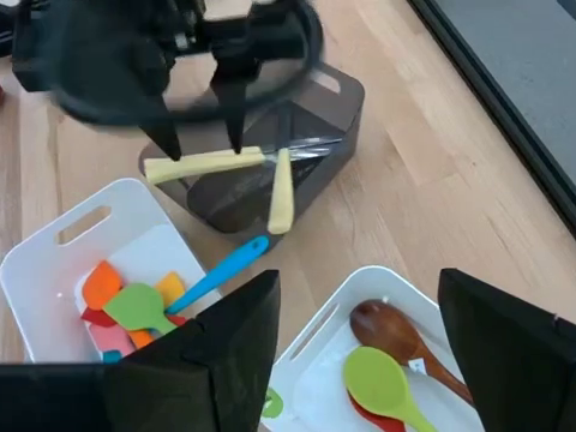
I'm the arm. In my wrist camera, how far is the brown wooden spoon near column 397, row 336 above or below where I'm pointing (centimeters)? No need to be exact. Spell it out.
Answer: Down: fifteen centimetres.
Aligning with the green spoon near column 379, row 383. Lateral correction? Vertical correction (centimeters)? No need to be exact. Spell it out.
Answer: Right: three centimetres; down: seventeen centimetres.
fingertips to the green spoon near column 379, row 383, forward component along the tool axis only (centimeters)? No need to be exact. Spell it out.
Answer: Fourteen centimetres.
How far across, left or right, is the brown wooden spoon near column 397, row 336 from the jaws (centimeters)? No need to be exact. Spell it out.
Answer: Right: five centimetres.
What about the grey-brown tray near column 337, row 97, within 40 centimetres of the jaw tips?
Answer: Yes.
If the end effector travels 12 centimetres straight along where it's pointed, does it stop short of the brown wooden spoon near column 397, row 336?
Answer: Yes.
